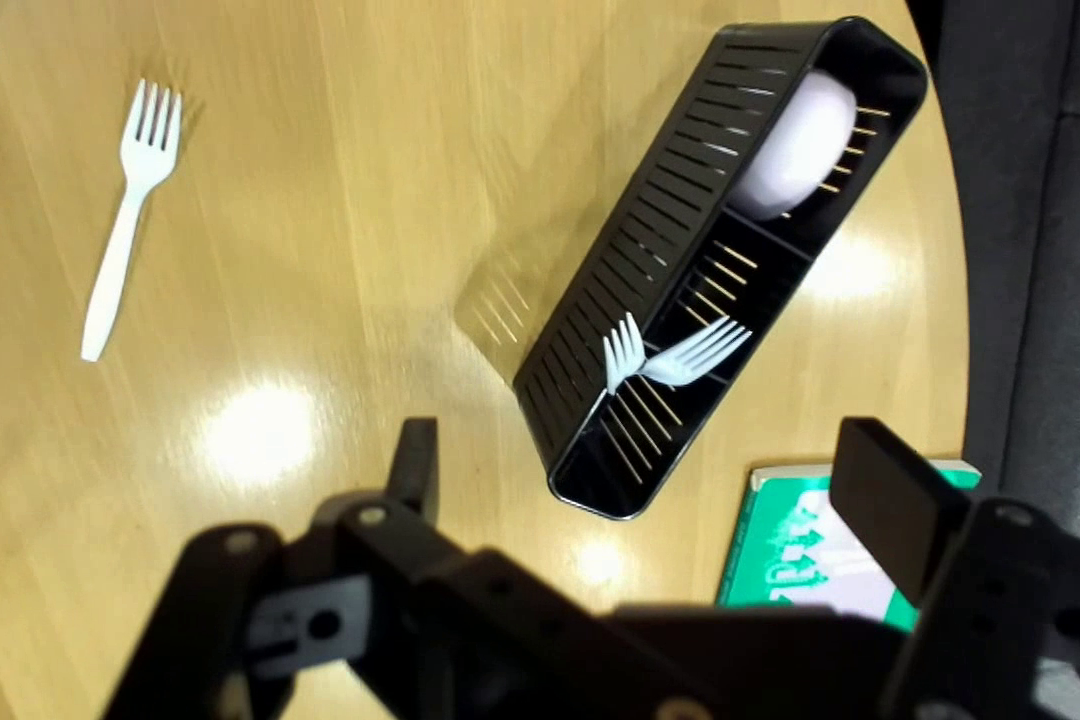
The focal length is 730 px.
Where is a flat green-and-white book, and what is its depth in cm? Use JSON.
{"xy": [780, 550], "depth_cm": 58.6}
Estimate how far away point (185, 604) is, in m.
0.10
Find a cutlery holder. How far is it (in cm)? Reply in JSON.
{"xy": [665, 216], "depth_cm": 37.8}
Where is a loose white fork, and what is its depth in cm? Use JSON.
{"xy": [132, 189], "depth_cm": 37.2}
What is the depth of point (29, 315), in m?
0.39
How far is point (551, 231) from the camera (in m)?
0.43
